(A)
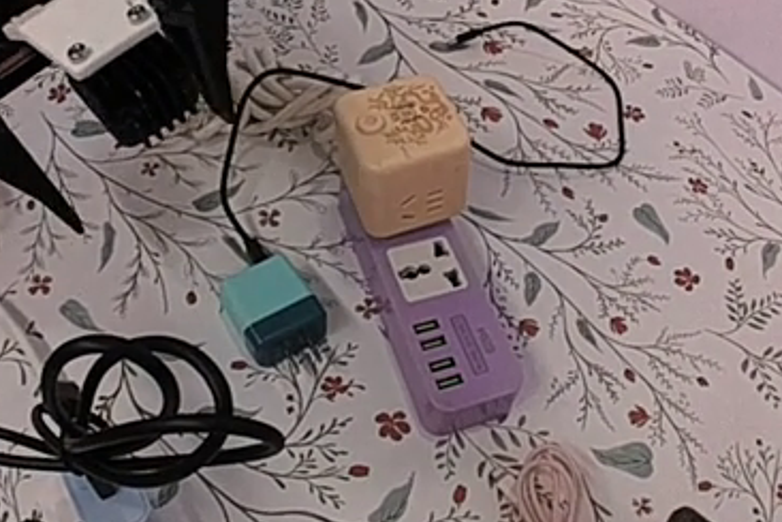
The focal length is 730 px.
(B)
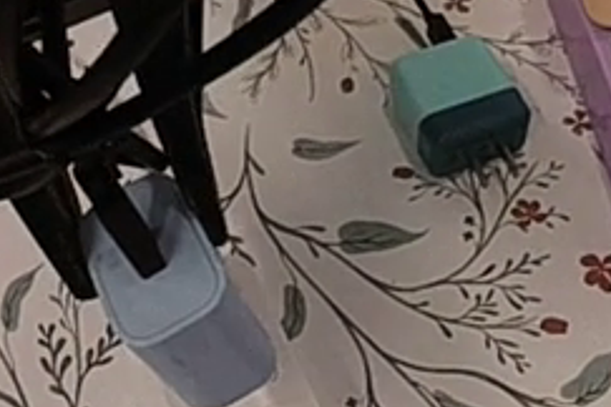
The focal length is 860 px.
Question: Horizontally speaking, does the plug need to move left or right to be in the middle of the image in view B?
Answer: left

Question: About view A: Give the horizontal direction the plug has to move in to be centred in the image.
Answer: right

